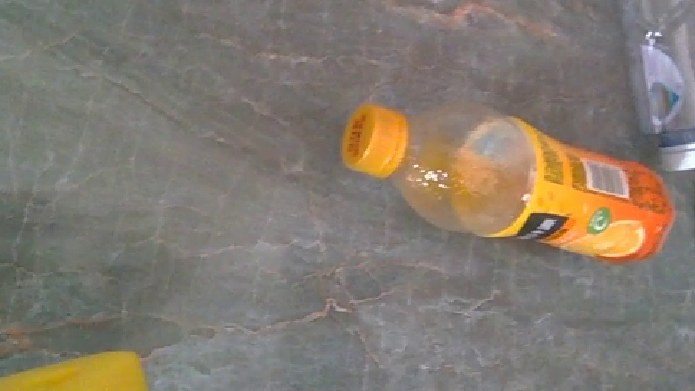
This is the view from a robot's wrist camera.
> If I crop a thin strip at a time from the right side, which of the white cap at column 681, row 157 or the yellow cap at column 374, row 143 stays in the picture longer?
The yellow cap
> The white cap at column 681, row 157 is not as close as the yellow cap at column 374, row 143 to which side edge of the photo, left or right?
Left
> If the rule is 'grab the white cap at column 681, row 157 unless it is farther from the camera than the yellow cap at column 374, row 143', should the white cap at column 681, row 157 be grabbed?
No
